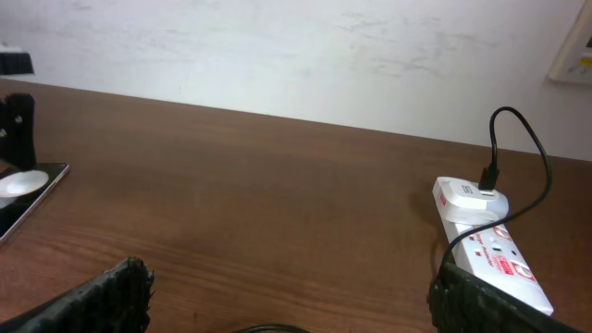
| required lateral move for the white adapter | Right |
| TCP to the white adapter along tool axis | 214 millimeters |
